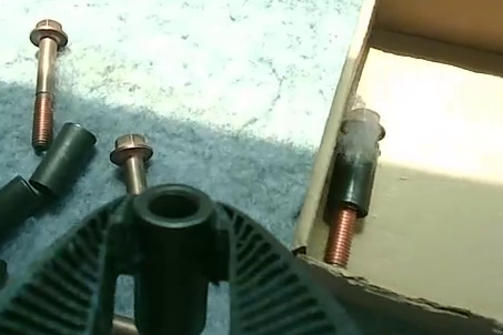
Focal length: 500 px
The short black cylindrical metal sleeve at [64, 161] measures 2 cm across.
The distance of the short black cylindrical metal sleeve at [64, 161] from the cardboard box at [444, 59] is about 20 cm.
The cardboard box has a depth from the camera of 26 cm.
